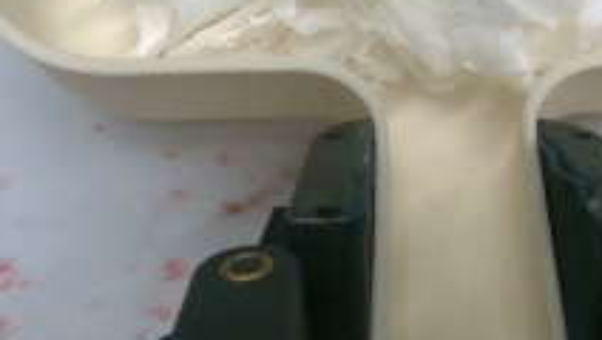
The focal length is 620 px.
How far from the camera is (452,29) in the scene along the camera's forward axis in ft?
0.33

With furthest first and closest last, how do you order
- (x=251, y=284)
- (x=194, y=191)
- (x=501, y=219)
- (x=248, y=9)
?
(x=194, y=191) → (x=248, y=9) → (x=501, y=219) → (x=251, y=284)

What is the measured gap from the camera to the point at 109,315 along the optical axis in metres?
0.13

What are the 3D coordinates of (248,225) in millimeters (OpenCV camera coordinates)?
(-10, 12, 133)

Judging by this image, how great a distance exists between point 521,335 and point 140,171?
0.09 m

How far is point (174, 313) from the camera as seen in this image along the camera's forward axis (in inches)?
5.08

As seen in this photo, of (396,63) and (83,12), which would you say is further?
(83,12)

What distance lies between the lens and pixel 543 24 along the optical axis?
9.7 centimetres

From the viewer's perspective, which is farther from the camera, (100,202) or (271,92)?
(100,202)

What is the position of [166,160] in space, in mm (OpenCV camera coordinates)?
(-28, -2, 141)

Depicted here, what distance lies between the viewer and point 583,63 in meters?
0.09

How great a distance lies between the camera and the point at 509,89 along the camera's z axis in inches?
3.94

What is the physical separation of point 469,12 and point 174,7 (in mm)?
52

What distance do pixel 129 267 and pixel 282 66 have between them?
0.06 m

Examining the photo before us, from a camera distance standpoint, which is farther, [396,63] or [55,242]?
[55,242]

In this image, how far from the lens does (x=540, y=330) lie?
81 mm

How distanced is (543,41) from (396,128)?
0.094 ft

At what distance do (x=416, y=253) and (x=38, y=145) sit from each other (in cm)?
9.2

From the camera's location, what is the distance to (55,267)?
5.38 inches

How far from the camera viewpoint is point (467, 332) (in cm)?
8.7

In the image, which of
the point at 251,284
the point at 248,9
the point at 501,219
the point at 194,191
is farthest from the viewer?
the point at 194,191

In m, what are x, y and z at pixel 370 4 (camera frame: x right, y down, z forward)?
(0.012, -0.028, 0.104)

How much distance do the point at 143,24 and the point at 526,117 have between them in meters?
0.07
